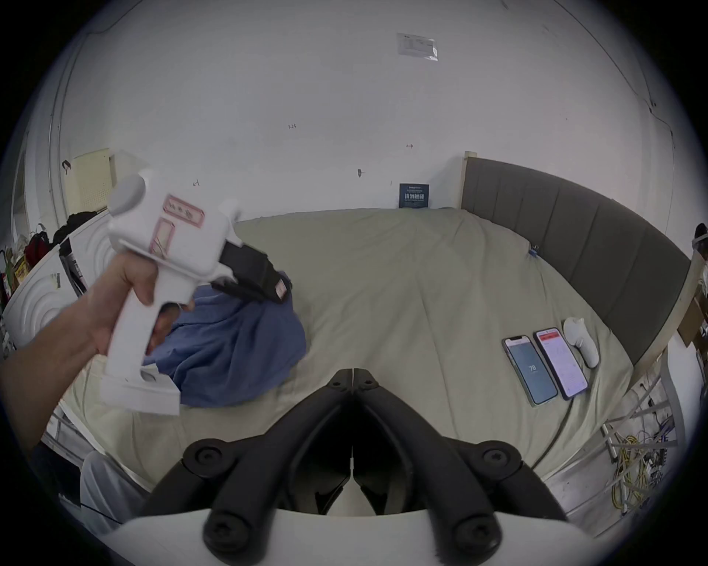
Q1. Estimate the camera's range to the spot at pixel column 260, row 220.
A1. ~95.5 cm

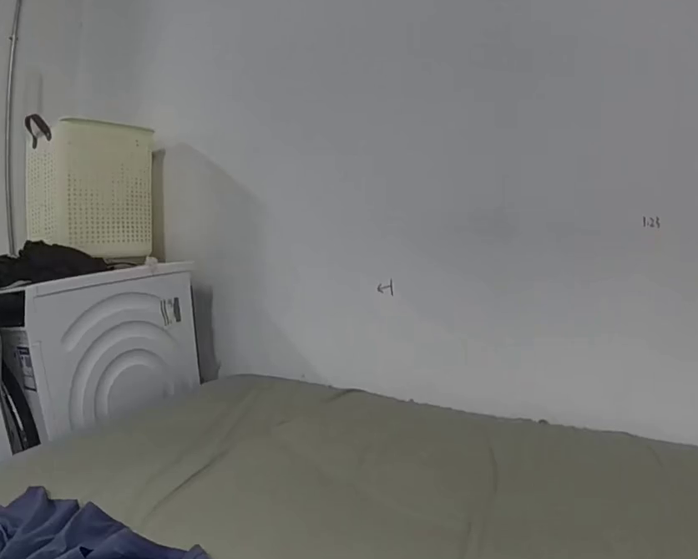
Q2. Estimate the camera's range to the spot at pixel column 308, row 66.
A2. ~131.9 cm

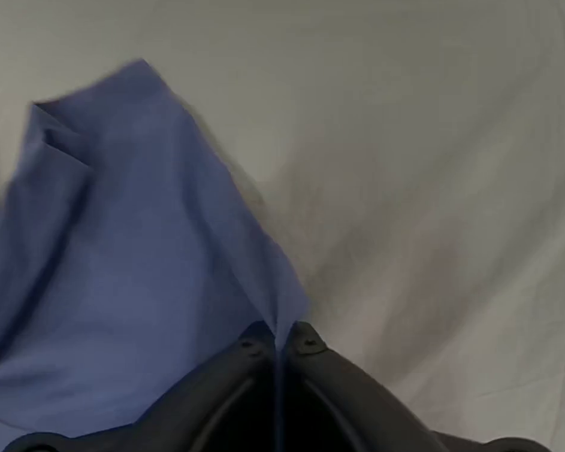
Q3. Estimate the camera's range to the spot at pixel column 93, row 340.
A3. ~12.6 cm

